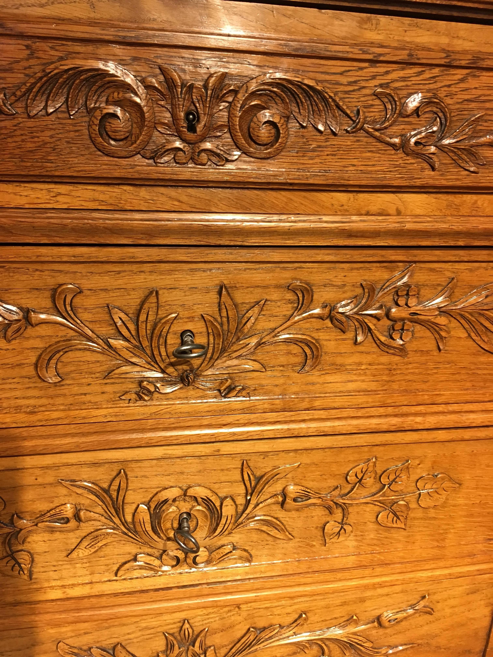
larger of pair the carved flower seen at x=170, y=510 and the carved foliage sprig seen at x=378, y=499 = the carved foliage sprig
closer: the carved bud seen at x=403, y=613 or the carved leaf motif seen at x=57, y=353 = the carved leaf motif
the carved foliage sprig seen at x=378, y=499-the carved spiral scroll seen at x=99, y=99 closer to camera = the carved spiral scroll
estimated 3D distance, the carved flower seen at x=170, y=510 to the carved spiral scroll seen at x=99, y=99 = 14.3 inches
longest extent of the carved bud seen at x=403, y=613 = 2.1 inches
